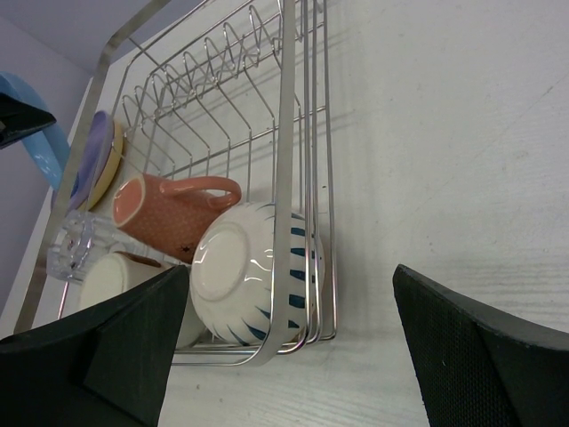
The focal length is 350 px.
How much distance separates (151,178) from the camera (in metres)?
0.275

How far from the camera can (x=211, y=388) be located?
1.020 feet

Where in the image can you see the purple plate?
(92,160)

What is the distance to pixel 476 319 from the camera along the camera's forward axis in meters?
0.087

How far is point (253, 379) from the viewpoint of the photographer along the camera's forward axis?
0.288 metres

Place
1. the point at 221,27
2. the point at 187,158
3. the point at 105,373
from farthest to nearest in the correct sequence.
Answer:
the point at 221,27, the point at 187,158, the point at 105,373

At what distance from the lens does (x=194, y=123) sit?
0.479m

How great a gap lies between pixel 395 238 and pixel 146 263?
19.3 cm

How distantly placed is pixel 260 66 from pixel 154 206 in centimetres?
25.4

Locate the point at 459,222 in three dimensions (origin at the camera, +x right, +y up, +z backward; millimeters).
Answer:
(113, -3, -235)

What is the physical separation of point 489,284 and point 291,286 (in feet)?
0.400

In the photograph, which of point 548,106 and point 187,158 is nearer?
point 548,106

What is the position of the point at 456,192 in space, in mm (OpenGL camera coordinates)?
(115, 18, -243)

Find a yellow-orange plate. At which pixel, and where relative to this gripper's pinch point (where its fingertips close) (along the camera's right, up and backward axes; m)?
(112, 165), offset (-0.282, 0.103, -0.399)

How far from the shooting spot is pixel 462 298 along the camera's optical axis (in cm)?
10.5

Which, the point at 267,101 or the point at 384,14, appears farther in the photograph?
the point at 267,101

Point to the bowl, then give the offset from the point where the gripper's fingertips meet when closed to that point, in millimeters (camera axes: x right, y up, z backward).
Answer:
(240, 276), offset (-31, -19, -76)

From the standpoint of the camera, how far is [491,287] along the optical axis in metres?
0.211

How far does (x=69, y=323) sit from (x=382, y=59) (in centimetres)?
32.6

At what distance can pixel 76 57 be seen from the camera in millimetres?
826
